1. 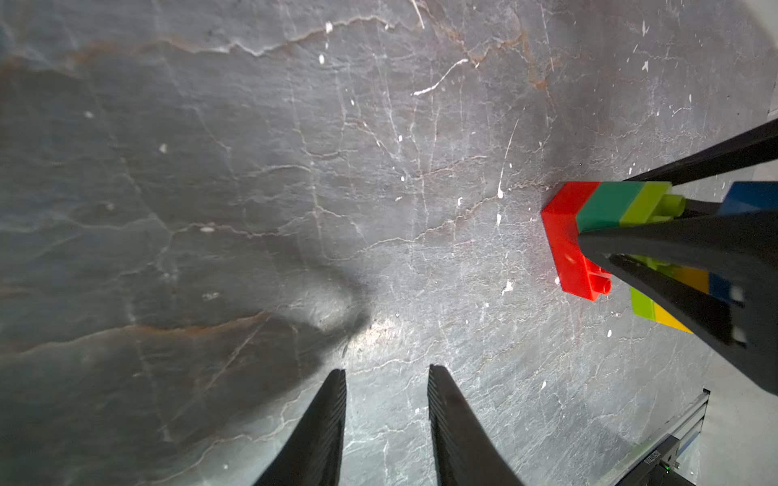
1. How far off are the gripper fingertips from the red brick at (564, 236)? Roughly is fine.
132 millimetres
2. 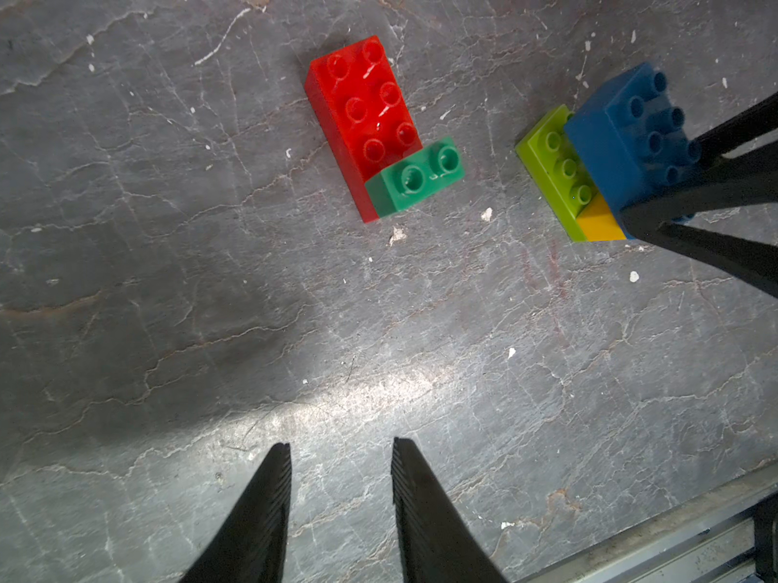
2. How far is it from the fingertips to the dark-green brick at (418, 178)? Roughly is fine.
91 millimetres
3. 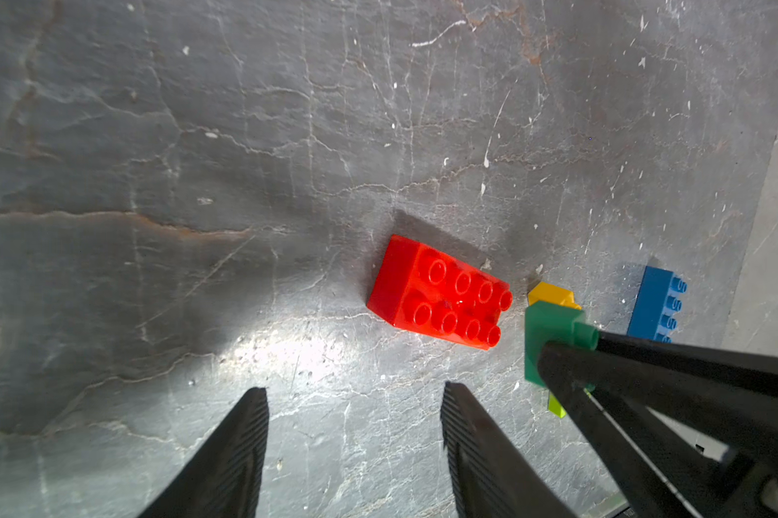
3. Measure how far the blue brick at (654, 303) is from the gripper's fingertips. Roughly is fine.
325 millimetres
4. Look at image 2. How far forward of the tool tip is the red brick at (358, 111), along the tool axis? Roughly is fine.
82 millimetres
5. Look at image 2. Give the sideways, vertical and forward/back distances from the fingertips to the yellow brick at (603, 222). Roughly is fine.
Right by 132 millimetres, up by 39 millimetres, forward by 97 millimetres
